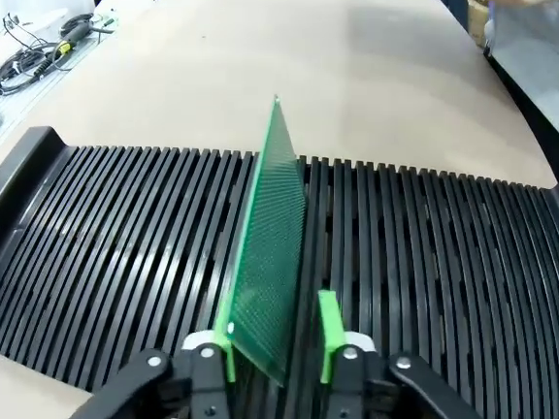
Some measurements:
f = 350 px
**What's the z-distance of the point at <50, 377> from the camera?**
155 millimeters

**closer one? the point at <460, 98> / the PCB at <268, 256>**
the PCB at <268, 256>

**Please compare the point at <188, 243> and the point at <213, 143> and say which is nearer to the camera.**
the point at <188, 243>

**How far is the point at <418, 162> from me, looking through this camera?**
274 millimeters

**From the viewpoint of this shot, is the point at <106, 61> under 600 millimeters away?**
yep

